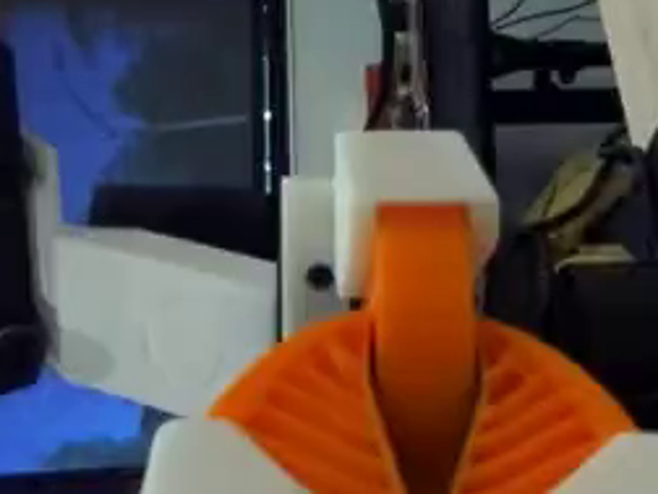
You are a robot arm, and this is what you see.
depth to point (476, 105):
92 centimeters.
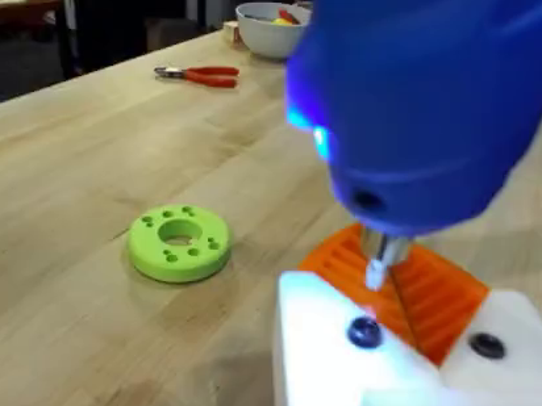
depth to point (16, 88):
296 centimeters.
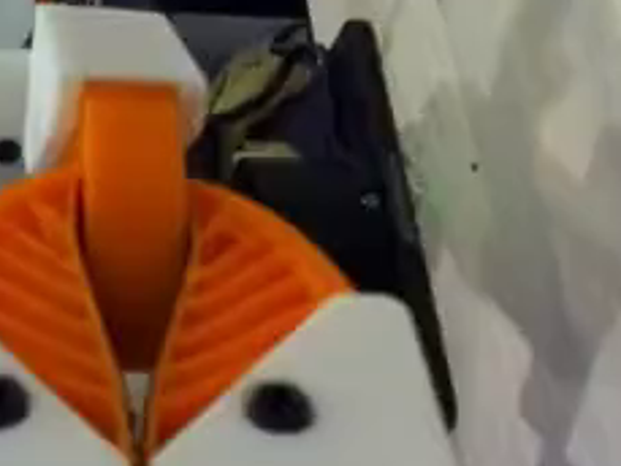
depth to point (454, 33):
42 centimeters.
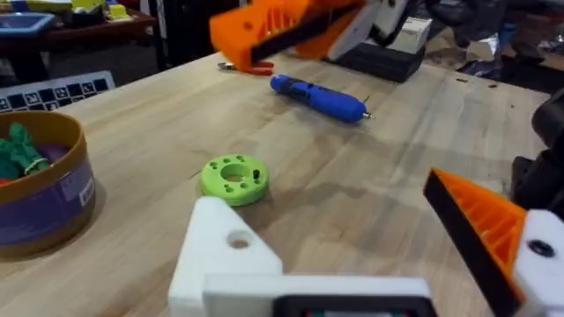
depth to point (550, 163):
38 centimeters.
